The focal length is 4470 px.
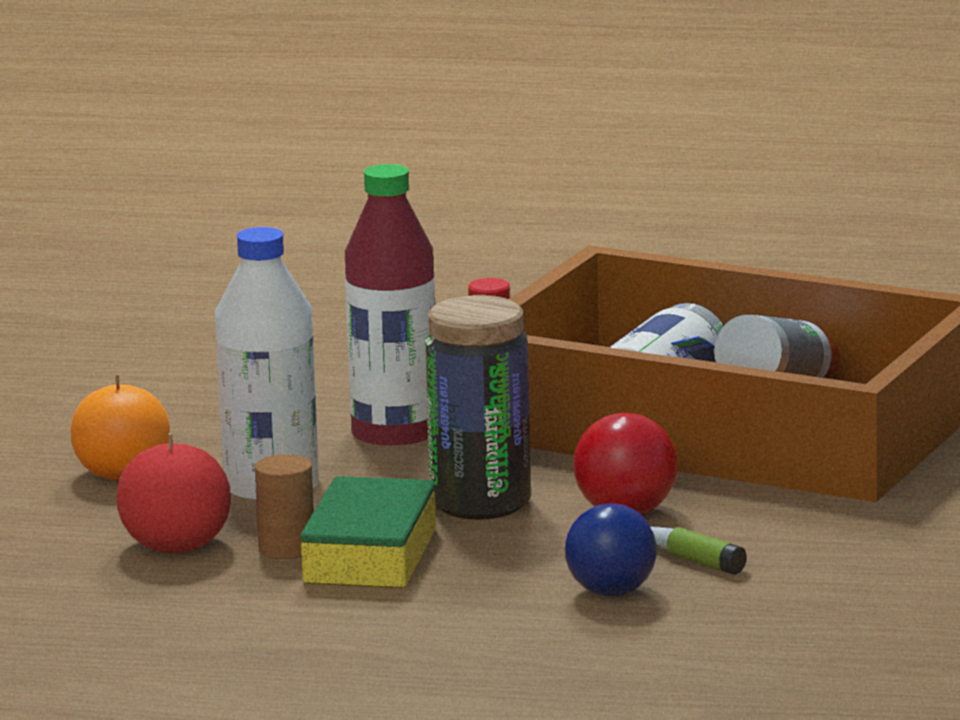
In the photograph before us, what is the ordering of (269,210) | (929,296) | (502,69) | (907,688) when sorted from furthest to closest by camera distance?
(502,69) → (269,210) → (929,296) → (907,688)

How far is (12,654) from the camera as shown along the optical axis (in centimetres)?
268.5

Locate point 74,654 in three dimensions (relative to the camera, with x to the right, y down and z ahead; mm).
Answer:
(-243, 177, 2683)

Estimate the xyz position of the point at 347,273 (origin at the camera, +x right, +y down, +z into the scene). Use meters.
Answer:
(-0.088, -0.058, 2.978)

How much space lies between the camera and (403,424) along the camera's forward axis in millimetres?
2995

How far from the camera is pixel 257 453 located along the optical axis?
2.902 m

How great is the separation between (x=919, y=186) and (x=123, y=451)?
2.774 ft

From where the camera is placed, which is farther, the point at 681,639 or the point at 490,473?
the point at 490,473

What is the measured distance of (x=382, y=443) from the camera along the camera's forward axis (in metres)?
3.000

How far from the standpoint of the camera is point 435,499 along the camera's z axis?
9.439ft

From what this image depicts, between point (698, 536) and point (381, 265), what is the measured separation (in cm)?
31.5

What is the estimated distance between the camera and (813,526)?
284.4 cm

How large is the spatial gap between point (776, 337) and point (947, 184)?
0.608 metres

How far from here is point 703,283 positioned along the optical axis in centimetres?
310.4

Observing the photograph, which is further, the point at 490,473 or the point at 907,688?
the point at 490,473

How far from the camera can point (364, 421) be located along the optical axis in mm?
3001

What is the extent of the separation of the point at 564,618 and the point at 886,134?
3.357ft
